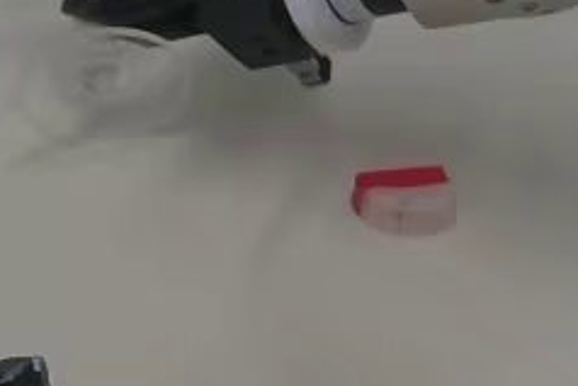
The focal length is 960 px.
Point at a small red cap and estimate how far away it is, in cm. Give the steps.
Location: (399, 200)
Edge pixels: (350, 200), (455, 200)
Span in pixels = 455 − 350 = 105 px
Physical span ≈ 3.9 cm
Depth = focal length × physical span / span in pixels = 960 × 3.9 / 105 = 35.7 cm
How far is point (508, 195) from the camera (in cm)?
35.5
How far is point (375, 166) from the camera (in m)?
0.367
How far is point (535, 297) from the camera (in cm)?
31.4
